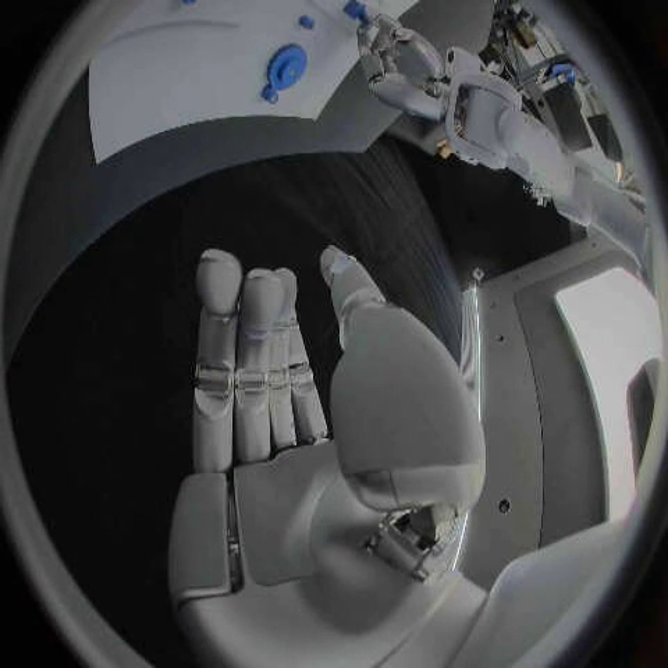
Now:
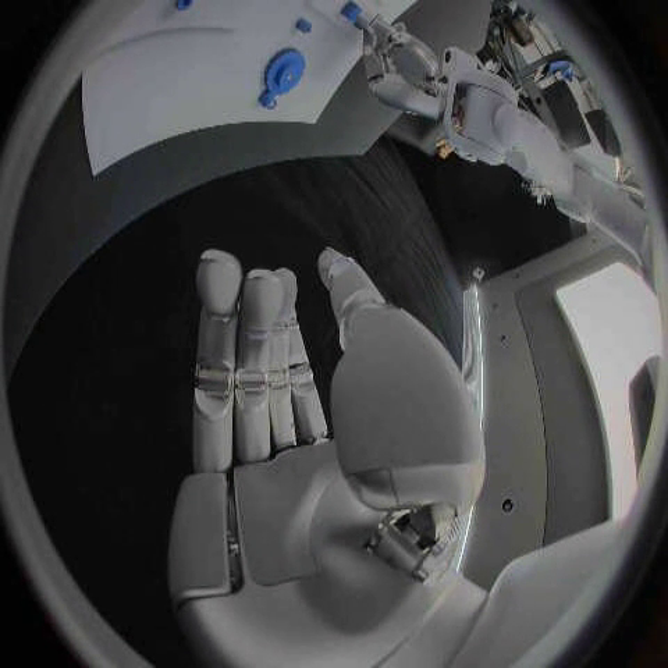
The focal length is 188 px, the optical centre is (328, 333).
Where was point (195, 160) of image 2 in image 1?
[197, 152]
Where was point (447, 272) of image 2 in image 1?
[447, 272]
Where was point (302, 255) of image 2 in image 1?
[303, 254]
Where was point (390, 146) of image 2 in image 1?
[391, 144]
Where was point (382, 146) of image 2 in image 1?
[382, 144]
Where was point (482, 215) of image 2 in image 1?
[482, 215]
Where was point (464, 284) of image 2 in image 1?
[463, 284]
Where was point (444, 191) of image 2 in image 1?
[445, 191]
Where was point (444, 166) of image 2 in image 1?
[445, 165]
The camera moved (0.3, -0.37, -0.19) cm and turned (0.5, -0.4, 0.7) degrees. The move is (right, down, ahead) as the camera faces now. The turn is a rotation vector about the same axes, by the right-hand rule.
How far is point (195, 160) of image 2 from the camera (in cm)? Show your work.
Match in image 1: (197, 152)
Lens distortion: too large to triangulate
Depth by eye ≈ 19.3 cm
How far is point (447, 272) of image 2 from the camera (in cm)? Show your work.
Match in image 1: (447, 272)
Lens distortion: too large to triangulate
Depth by eye ≈ 216.6 cm
